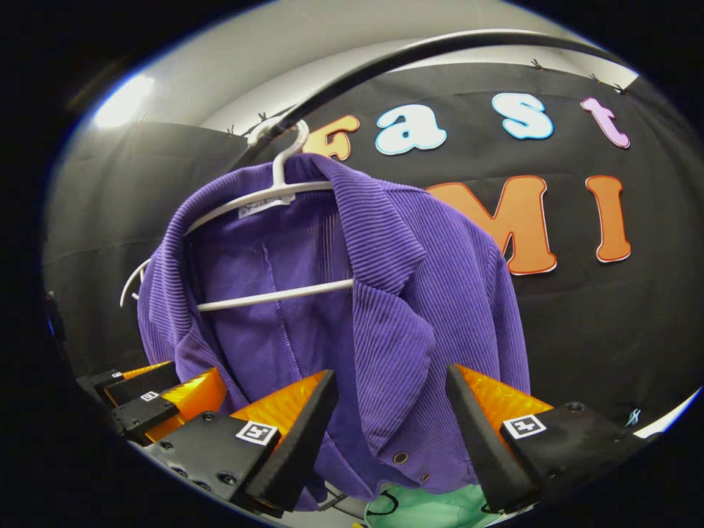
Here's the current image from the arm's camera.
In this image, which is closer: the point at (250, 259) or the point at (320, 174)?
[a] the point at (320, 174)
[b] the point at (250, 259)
a
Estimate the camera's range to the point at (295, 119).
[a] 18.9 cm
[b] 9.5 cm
a
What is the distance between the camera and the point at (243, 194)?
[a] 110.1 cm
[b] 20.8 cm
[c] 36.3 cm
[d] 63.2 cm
b
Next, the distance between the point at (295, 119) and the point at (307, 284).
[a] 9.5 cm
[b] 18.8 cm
b
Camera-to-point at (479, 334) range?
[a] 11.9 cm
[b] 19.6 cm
b
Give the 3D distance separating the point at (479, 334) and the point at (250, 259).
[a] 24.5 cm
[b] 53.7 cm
a
